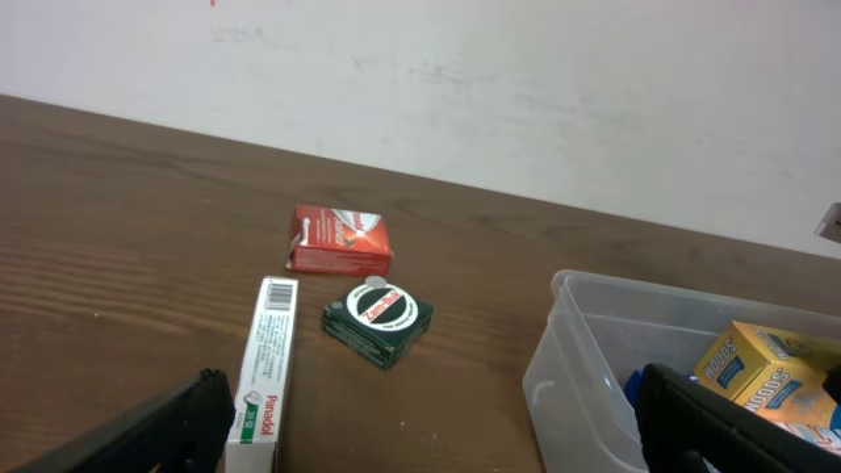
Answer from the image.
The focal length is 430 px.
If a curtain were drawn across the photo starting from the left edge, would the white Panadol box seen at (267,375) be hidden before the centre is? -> yes
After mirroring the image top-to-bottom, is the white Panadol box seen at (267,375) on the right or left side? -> left
